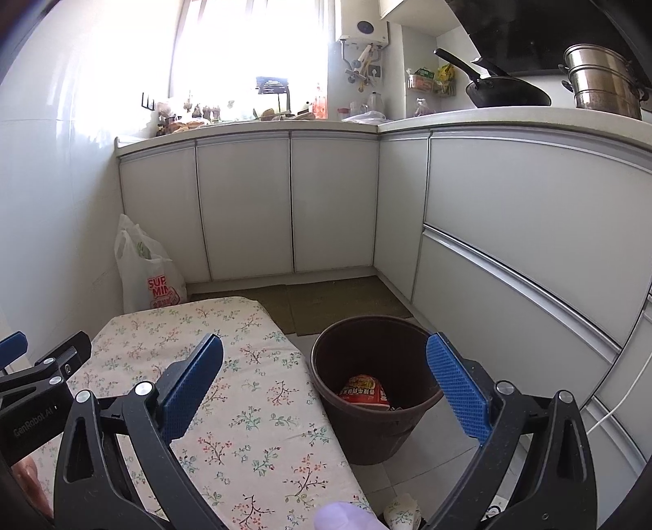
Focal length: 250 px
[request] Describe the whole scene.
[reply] This is a bright kitchen with white cabinets, a curved counter and a window at the back. A dark pan and a stack of metal pots sit on the counter at right, while a bin and a surface covered in floral cloth are below. Black gripper arms with blue pads show in the foreground.
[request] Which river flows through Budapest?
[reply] The Danube
[request] How far from the camera would you say the point at (241,305) is? Round it. Spell it out.
[reply] sixty-three centimetres
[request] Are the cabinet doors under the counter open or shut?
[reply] The cabinet doors are shut.
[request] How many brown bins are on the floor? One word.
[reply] One
[request] What distance is there between the spot at (363,391) and the point at (187,205)? Round it. Spell it out.
[reply] ninety-seven centimetres
